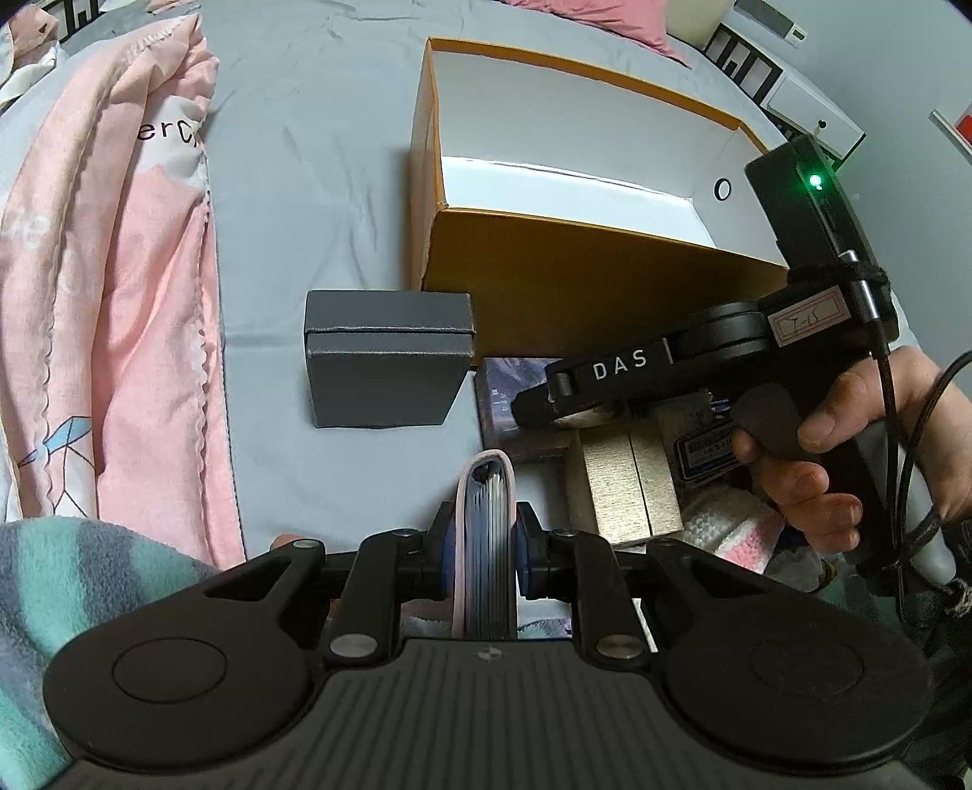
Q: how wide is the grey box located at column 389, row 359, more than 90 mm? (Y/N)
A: N
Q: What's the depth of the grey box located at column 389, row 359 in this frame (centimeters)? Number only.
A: 18
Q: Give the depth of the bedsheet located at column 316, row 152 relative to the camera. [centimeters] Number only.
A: 33
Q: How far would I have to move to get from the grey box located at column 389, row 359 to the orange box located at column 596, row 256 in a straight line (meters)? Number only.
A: 0.10
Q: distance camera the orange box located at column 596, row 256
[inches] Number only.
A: 8
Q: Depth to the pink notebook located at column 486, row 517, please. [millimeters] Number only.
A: 137
